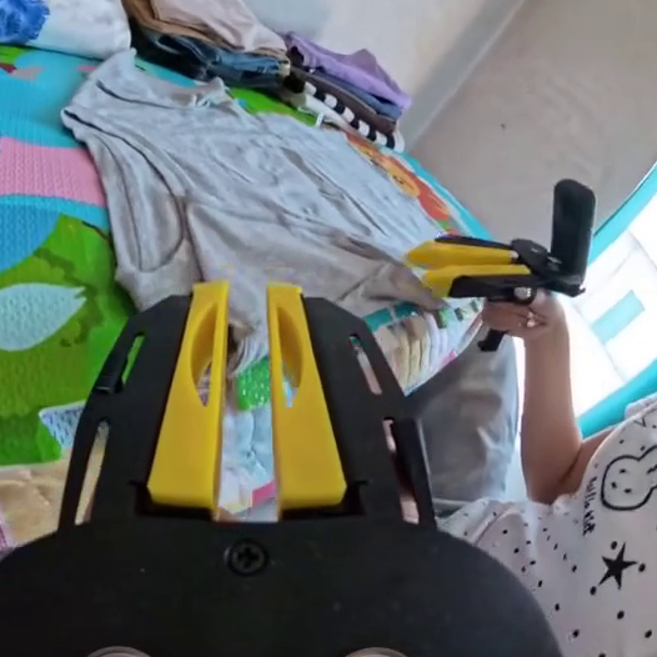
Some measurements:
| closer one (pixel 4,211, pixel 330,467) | pixel 330,467 |
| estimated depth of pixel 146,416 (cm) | 7.1 |
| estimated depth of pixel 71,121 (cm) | 26.5 |
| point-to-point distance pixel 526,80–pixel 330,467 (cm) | 232.8 |
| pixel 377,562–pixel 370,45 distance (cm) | 167.8 |
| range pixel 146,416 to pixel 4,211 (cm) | 24.4 |
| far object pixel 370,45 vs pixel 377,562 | pixel 370,45 |
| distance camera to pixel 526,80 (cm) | 153.9 |
